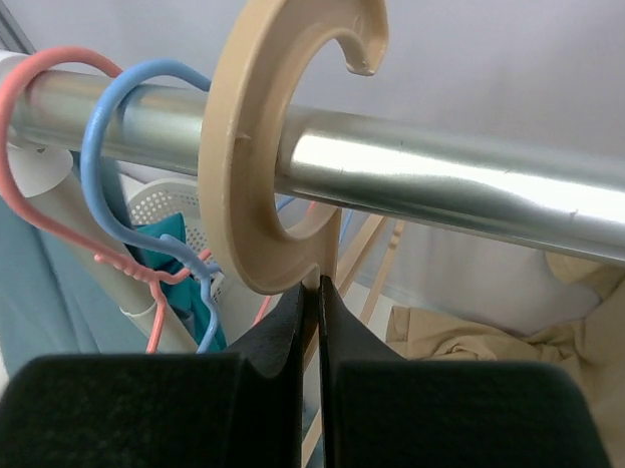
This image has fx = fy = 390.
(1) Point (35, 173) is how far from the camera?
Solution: approx. 5.0 in
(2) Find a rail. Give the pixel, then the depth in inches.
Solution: (443, 183), 3.0 in
